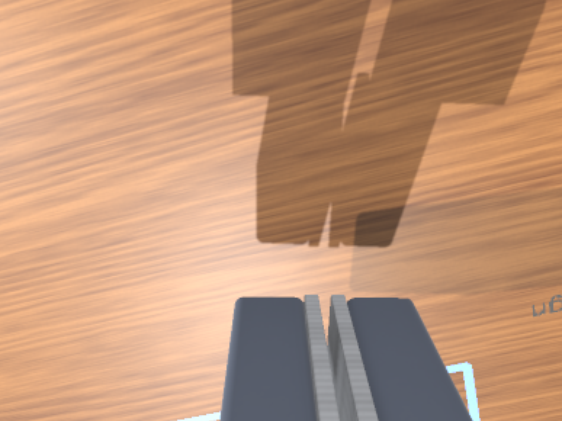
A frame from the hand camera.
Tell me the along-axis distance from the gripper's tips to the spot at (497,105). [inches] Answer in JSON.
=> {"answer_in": 1.0}
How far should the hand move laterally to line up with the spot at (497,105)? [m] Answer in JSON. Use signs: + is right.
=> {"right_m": 0.038}
